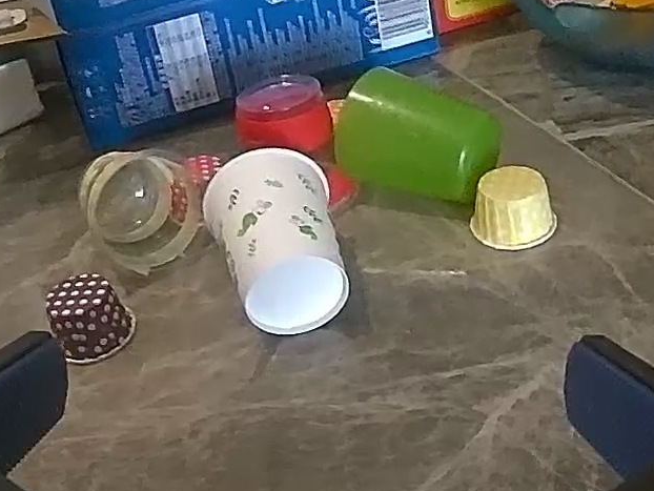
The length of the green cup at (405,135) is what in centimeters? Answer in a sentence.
I make the green cup at (405,135) about 9.0cm.

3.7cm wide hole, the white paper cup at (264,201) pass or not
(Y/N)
N

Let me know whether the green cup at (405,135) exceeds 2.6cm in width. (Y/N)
Y

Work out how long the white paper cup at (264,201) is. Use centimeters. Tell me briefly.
Somewhere around 9.6cm.

